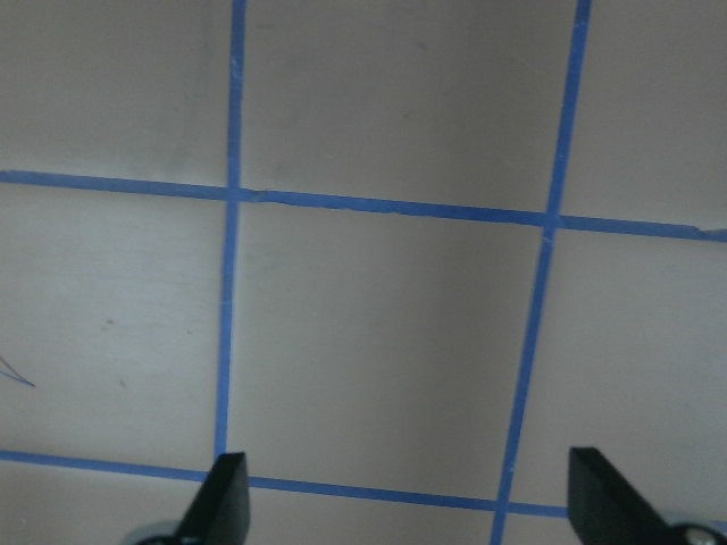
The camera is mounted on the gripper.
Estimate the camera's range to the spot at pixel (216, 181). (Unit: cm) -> 39.5cm.
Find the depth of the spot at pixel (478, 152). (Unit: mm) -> 384mm.
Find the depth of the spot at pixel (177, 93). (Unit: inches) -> 15.1in.
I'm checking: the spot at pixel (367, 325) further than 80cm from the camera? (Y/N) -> N.
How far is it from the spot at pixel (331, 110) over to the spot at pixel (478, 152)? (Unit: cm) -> 11.1cm.
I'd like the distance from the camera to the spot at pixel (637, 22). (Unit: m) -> 0.362m.
